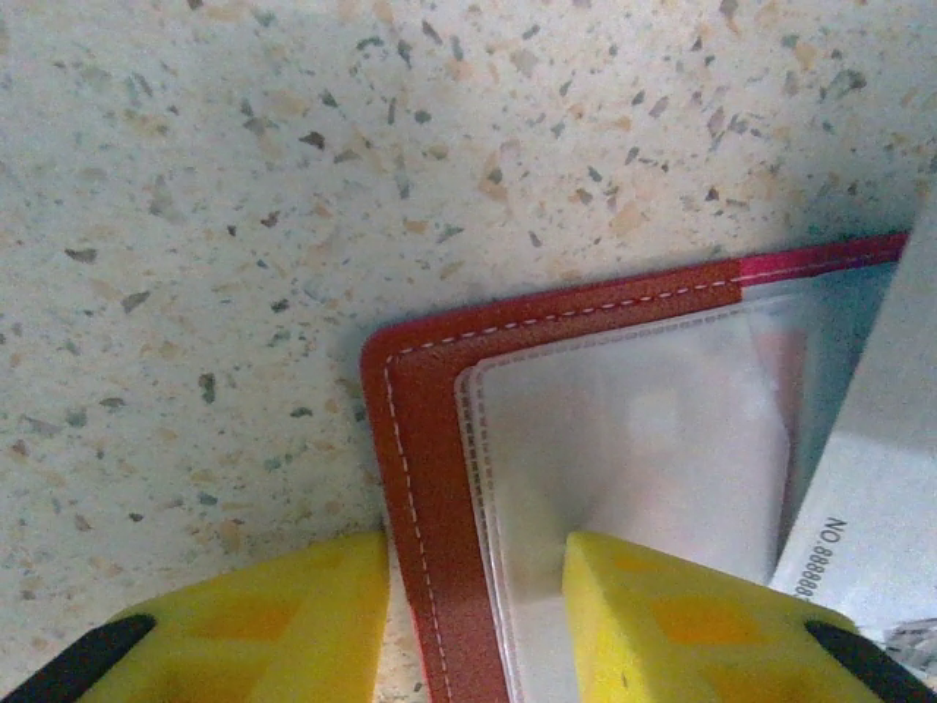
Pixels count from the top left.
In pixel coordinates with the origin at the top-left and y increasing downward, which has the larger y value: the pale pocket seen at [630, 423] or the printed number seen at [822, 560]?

the printed number

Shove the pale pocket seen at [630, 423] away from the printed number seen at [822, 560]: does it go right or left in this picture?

left

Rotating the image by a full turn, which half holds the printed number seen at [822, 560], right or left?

right

